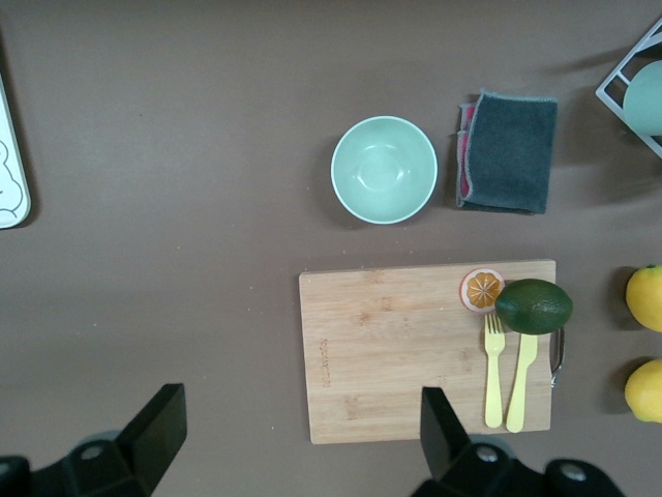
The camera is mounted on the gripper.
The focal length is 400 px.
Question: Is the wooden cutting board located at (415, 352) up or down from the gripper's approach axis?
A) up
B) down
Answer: B)

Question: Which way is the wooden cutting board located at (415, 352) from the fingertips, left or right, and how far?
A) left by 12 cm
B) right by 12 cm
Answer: B)

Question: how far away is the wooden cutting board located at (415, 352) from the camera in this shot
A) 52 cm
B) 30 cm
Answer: A)

